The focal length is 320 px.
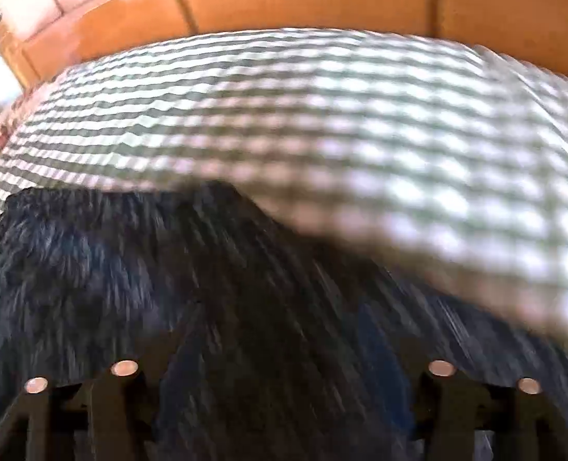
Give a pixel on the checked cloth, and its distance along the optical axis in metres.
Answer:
[336,114], 0.241 metres

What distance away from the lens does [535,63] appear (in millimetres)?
269

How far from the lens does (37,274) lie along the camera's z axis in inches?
8.08

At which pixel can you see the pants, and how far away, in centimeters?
(103, 270), 20.0 centimeters

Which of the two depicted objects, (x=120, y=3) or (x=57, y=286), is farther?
(x=120, y=3)

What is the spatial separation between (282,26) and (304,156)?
0.31 metres

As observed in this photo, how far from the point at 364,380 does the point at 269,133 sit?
0.19 m

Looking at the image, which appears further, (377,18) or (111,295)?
(377,18)

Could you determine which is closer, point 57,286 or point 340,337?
point 340,337

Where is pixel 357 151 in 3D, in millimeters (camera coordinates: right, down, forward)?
(51, -54, 213)

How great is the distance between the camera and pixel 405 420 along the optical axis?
0.07 m

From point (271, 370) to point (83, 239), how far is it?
0.610ft

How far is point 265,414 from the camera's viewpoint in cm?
12.8

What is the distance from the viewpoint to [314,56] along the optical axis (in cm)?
29.9

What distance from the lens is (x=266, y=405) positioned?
0.13 meters

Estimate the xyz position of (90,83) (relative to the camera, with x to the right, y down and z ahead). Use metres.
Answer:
(-0.341, -0.258, 0.442)

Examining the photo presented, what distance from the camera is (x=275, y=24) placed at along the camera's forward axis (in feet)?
1.32

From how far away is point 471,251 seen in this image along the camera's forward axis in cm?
15.9

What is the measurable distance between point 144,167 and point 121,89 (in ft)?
0.73
